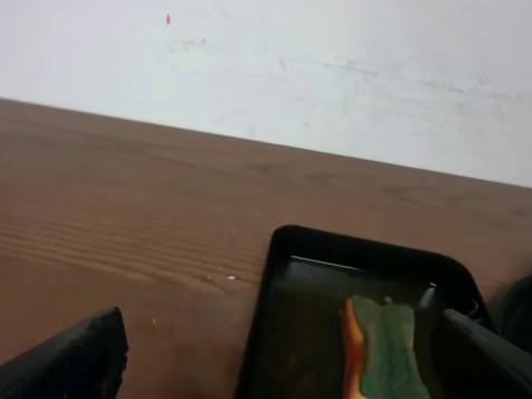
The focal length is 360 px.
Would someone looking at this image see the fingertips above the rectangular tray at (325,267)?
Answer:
no
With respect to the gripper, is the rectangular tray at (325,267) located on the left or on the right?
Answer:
right
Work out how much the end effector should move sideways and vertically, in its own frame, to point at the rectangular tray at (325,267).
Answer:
45 mm to the right; 147 mm down
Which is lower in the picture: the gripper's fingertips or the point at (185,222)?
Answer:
the gripper's fingertips
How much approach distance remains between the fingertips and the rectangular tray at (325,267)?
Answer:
223 mm
